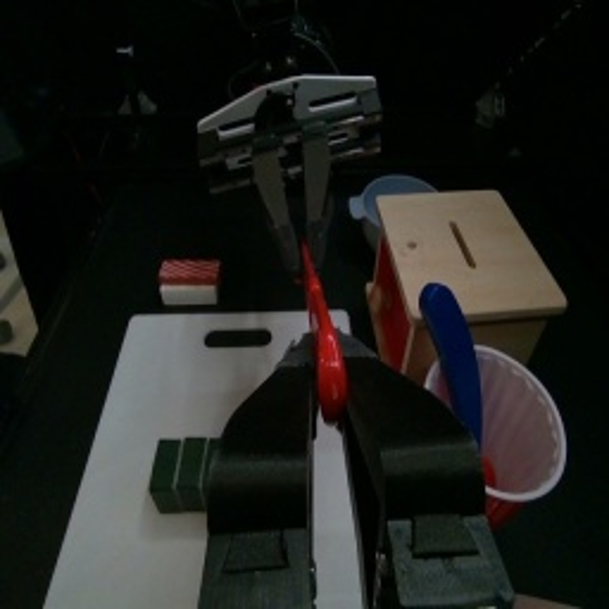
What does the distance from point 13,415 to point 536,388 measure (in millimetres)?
488

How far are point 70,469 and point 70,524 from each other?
4.3 cm

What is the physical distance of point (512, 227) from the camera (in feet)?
1.284

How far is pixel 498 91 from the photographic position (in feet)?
2.333

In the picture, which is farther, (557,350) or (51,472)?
(557,350)

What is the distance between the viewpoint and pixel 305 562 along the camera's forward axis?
6.7cm

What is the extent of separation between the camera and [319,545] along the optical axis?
31.0cm

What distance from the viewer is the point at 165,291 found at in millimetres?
469

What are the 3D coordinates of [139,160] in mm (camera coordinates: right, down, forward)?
(-306, -195, 678)

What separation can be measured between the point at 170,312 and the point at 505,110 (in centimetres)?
67.9

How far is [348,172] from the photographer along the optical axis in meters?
0.659

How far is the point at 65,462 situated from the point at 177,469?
0.130m

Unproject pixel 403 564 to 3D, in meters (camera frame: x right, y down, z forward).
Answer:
(0.017, 0.035, 0.067)

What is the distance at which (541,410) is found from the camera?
0.905 ft

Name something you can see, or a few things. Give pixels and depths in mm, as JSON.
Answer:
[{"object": "dark green block", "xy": [177, 469], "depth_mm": 309}]

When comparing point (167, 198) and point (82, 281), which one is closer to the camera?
point (82, 281)

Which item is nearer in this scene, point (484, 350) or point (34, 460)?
point (484, 350)

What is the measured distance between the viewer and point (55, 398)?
0.395m
